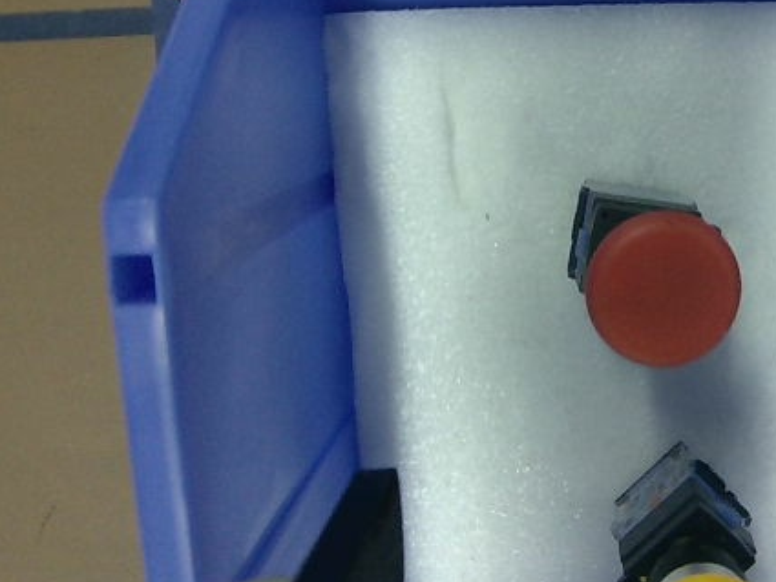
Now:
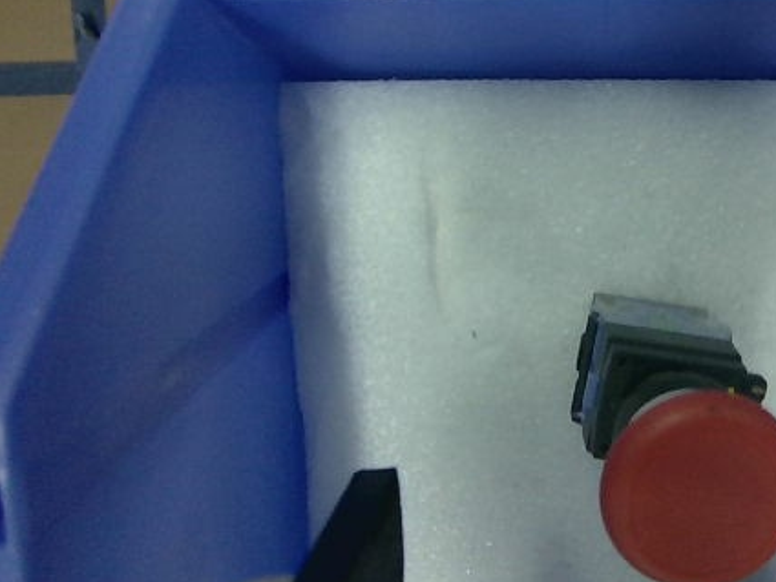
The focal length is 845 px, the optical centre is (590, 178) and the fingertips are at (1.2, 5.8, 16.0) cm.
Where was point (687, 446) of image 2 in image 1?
[650, 249]
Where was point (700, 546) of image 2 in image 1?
[660, 326]
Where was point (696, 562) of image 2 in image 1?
[658, 339]
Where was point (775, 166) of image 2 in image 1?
[731, 73]
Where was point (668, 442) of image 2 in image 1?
[635, 247]
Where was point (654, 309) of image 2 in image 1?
[633, 189]
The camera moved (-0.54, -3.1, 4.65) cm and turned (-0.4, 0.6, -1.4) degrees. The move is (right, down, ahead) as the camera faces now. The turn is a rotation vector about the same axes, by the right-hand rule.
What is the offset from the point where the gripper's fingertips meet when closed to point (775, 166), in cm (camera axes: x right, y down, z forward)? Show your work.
Same point in image 1: (731, 73)
Lens distortion: small
Without the rotation = (731, 73) rotated by (0.4, -0.6, 1.4) degrees = (725, 71)
Disparity in y = 71 - 166 = -95 px
Pixels from centre = 71 - 178 = -107 px
Depth = (focal length × move down - pixels from centre × move ahead) / disparity = (845 × (-3.1) - (-107) × 4.65) / (-95) = (-2619.5 - (-497.55)) / (-95) = -2121.95 / (-95) = 22.3 cm
Right of the camera = (x - centre x) × depth / focal length = (775 - 590) × 22.3 / 845 = 4.9 cm
Down from the camera = (y - centre y) × depth / focal length = (166 - 178) × 22.3 / 845 = -0.3 cm
Offset = (right, down, depth) - fingertips = (4.9, -0.3, 22.3) - (1.2, 5.8, 16.0) = (3.7, -6.1, 6.3) cm
Between the fingers? no
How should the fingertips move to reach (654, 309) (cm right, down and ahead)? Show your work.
Same point in image 1: (633, 189)
Lens distortion: small
Without the rotation = (633, 189) rotated by (0.4, -0.6, 1.4) degrees = (624, 184)
Disparity in y = 184 - 309 = -125 px
Pixels from centre = 184 - 178 = 6 px
Depth = (focal length × move down - pixels from centre × move ahead) / disparity = (845 × (-3.1) - 6 × 4.65) / (-125) = (-2619.5 - 27.9) / (-125) = -2647.4 / (-125) = 21.2 cm
Right of the camera = (x - centre x) × depth / focal length = (654 - 590) × 21.2 / 845 = 1.6 cm
Down from the camera = (y - centre y) × depth / focal length = (309 - 178) × 21.2 / 845 = 3.3 cm
Offset = (right, down, depth) - fingertips = (1.6, 3.3, 21.2) - (1.2, 5.8, 16.0) = (0.4, -2.5, 5.2) cm
Between the fingers? no
